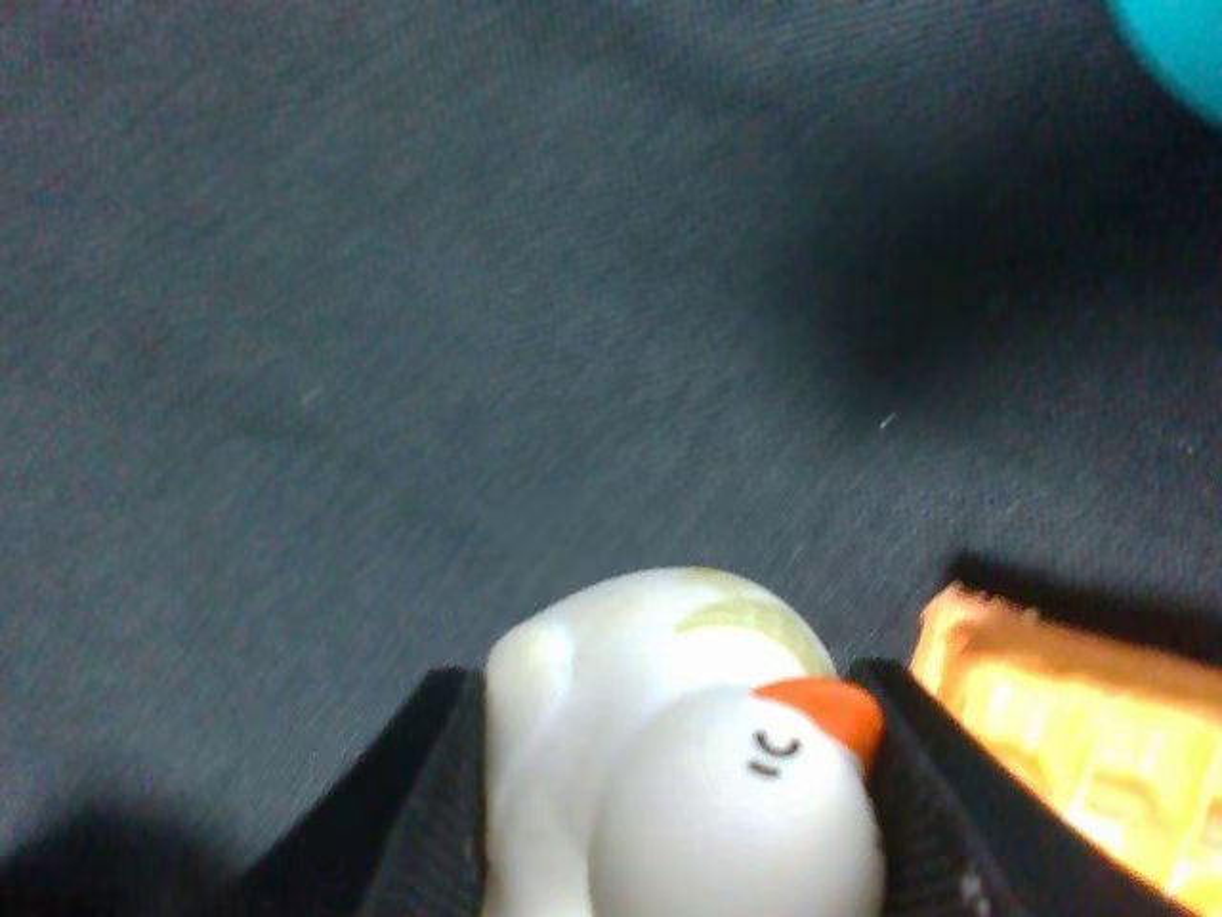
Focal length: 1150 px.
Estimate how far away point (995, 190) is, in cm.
23.1
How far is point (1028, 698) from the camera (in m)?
0.224
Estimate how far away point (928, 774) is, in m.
0.095
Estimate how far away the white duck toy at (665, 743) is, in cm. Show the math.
Actual size ≈ 3.7 cm
Edges: (487, 743), (877, 743)
Size in pixels = 877 - 487 = 390 px
Depth = focal length · actual size / size in pixels = 1150 · 3.7 / 390 = 10.9 cm
